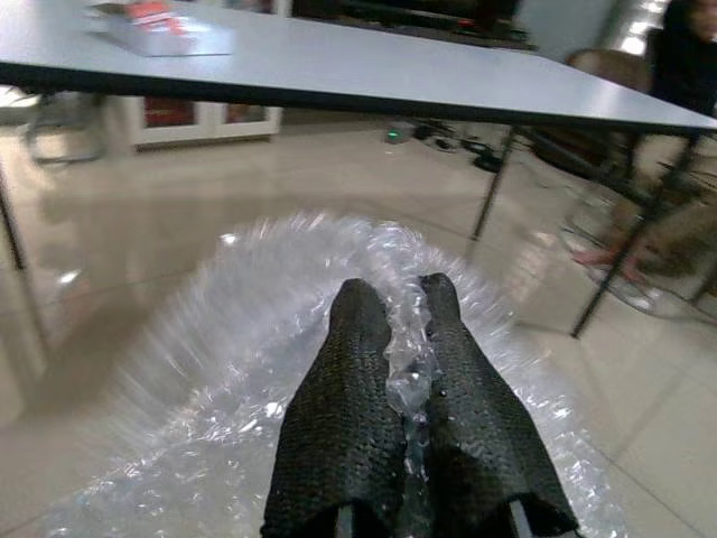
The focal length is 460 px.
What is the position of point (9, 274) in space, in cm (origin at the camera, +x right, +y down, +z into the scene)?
(-91.2, 2.2, 118.2)

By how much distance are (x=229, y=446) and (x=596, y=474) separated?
0.284 feet

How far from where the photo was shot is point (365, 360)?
6.8 cm

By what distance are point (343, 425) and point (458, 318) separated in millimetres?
33

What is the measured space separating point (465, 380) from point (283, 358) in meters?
0.064

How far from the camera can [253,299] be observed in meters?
0.133

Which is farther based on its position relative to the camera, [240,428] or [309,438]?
[240,428]

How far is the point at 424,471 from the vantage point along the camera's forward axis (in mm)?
58

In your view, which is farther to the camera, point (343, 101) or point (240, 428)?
point (343, 101)

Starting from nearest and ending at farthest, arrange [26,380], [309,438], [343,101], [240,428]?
[309,438], [240,428], [343,101], [26,380]

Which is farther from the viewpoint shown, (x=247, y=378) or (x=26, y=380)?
(x=26, y=380)

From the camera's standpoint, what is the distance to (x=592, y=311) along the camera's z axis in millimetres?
1329

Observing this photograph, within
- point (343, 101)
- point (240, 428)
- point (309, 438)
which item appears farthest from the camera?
point (343, 101)

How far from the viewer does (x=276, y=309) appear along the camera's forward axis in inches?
4.93

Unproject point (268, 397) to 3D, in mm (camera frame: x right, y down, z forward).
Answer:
(-23, 33, 115)

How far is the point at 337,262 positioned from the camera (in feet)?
0.388

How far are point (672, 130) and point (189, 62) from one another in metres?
0.930

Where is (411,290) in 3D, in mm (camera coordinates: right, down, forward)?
(11, 5, 91)

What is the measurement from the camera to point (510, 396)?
0.063 meters

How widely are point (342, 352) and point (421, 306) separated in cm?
2.1

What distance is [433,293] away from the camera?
88 mm

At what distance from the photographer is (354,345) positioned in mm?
71
